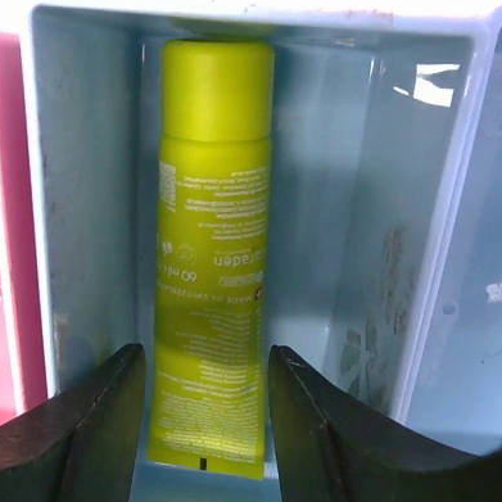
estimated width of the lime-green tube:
3.0 centimetres
